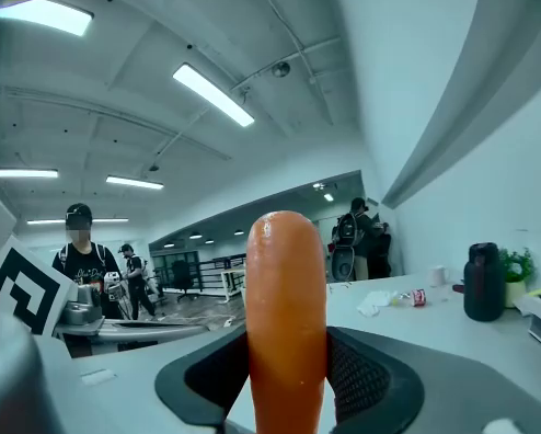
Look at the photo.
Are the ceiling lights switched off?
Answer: No, they're on.
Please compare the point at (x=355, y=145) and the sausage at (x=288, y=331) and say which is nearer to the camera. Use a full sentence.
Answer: Of the point at (x=355, y=145) and the sausage at (x=288, y=331), nearest the camera position is the sausage at (x=288, y=331).
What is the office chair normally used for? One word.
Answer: Sitting
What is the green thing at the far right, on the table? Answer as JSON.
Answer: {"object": "potted plant"}
